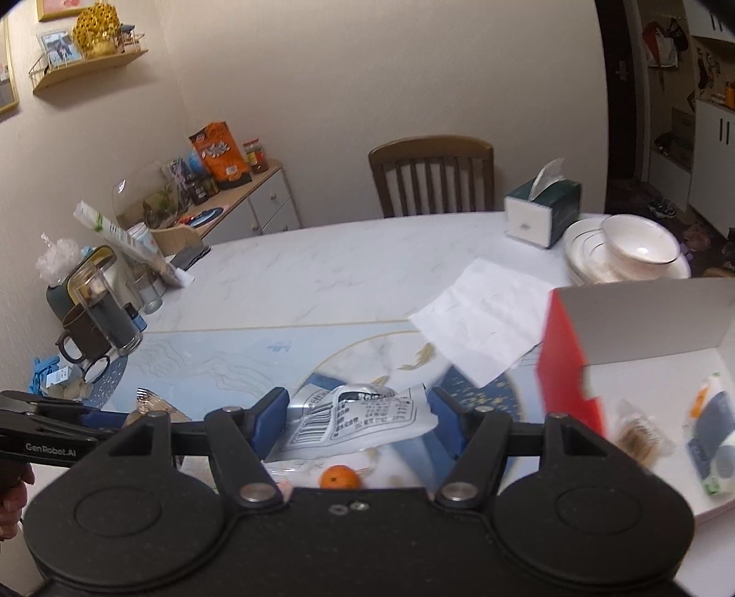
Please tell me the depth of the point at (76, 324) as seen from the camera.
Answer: ~49.1 cm
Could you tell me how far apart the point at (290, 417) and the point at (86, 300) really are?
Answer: ~55.5 cm
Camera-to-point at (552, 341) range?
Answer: ~26.0 cm
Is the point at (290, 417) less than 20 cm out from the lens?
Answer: yes
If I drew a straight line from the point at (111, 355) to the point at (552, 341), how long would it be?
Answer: ~71.0 cm
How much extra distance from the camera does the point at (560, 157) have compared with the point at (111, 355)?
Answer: ~47.4 cm
